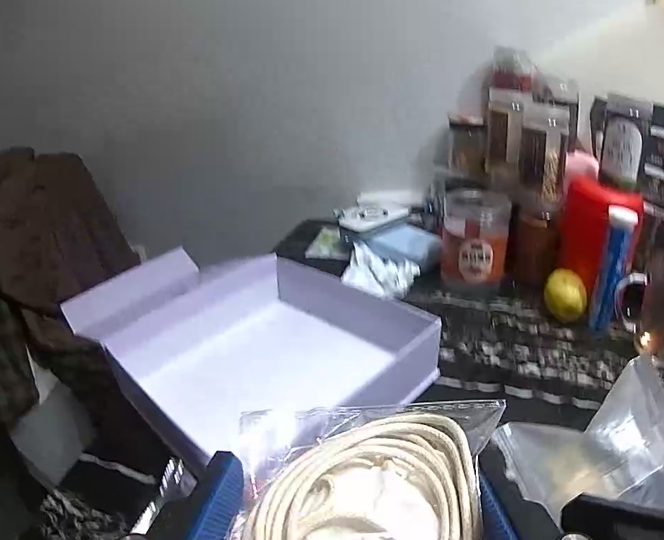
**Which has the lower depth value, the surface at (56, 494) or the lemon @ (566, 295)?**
The surface at (56, 494) is in front.

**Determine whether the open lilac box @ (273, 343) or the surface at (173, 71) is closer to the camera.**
The open lilac box @ (273, 343) is in front.

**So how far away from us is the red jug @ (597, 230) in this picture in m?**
It's about 0.421 m away.

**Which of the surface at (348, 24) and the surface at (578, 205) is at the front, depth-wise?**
The closer one is the surface at (578, 205).

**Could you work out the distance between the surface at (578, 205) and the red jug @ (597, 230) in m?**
My estimate is 0.042 m.

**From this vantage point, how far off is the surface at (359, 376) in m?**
The depth is 0.385 m.

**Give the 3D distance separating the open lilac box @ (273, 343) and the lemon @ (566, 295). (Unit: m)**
About 0.327 m apart.

